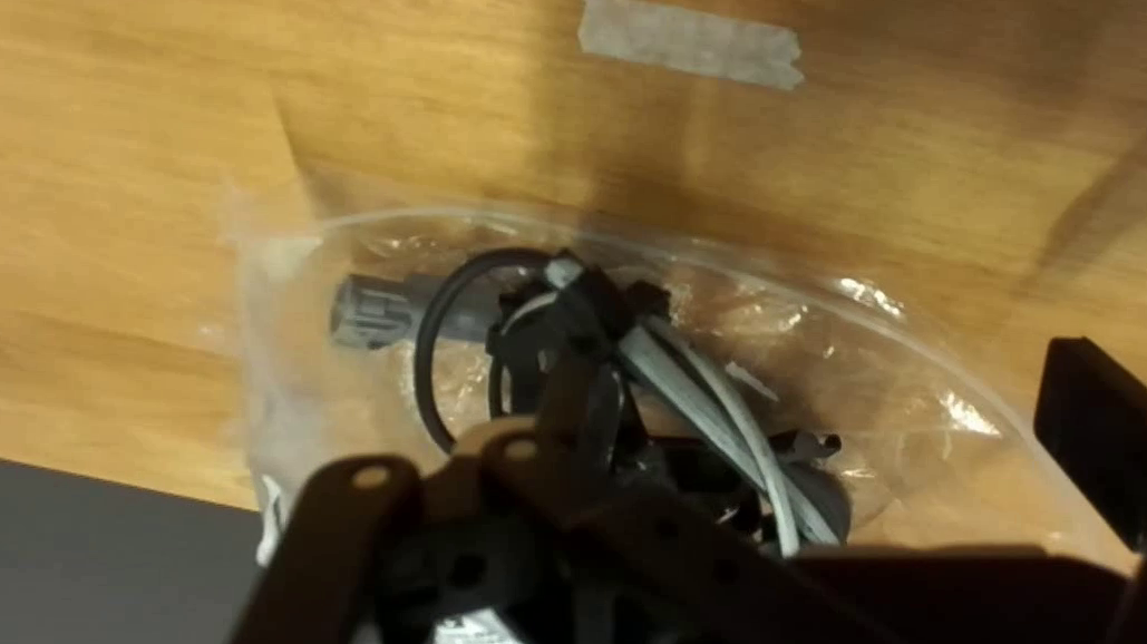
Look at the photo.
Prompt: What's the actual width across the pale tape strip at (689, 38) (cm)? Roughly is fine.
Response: 1 centimeter

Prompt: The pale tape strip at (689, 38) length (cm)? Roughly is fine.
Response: 4 centimeters

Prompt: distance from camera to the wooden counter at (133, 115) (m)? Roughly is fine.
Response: 0.18 meters

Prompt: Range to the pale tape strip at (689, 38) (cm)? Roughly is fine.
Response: 14 centimeters

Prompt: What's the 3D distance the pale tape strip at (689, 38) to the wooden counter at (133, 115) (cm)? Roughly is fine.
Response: 13 centimeters

